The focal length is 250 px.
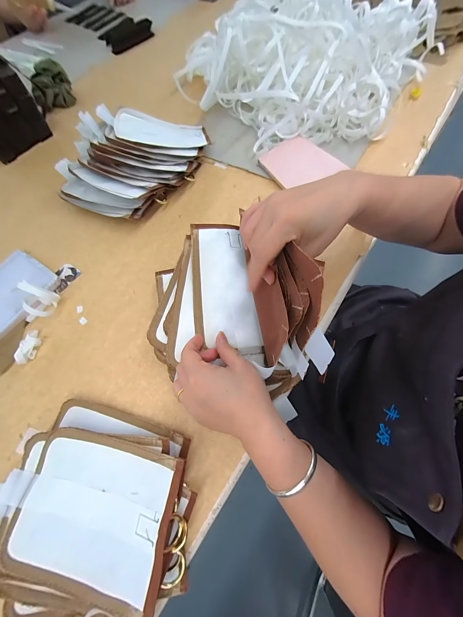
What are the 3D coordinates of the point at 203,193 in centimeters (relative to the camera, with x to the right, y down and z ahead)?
(-5.4, -22.2, 47.8)

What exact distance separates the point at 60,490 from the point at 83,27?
3.903 ft

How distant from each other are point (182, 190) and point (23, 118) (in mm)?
372

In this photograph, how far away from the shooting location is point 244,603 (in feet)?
3.41

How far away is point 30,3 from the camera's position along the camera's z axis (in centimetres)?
68.2

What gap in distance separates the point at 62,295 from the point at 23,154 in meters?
0.40

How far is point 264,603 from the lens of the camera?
41.43 inches

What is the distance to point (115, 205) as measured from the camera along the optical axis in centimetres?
43.7

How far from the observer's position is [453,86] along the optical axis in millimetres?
551

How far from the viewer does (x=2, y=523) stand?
26.7 centimetres

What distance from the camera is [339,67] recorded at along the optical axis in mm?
459

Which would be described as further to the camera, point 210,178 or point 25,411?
point 210,178

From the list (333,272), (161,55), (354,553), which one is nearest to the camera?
(354,553)

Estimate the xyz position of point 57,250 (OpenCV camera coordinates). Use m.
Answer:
(-0.313, -0.105, 0.445)

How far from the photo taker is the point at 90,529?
0.26m

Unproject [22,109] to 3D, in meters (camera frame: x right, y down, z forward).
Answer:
(-0.423, -0.402, 0.501)

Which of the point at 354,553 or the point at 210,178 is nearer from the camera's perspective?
the point at 354,553

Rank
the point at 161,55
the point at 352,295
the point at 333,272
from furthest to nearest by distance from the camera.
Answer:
the point at 161,55
the point at 352,295
the point at 333,272

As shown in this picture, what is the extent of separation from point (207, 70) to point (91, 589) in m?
0.86

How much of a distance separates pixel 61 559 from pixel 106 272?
0.36 metres

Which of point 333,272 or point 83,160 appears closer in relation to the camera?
point 333,272

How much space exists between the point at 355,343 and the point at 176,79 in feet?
2.27

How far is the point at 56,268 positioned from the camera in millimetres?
432
